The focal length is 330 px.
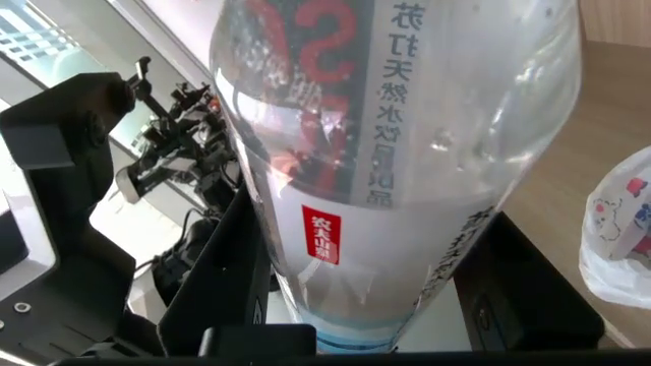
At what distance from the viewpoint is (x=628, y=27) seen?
2.087 feet

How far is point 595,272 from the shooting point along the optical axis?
0.435 meters

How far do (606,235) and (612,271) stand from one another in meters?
0.050

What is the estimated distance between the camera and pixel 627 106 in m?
0.630

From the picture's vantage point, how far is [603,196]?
0.478m

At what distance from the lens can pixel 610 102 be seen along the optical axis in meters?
0.656

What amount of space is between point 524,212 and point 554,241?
0.077 m

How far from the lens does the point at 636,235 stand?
464 millimetres

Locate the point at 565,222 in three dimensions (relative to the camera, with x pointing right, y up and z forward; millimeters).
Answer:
(405, -70, 559)

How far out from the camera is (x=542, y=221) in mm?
584

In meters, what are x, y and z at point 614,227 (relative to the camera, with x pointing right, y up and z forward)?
(0.405, -0.065, 0.463)

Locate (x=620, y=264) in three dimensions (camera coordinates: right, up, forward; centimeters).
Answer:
(39.9, -11.3, 44.6)

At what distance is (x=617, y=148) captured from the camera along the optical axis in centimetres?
58.8

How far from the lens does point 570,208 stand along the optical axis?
22.44 inches
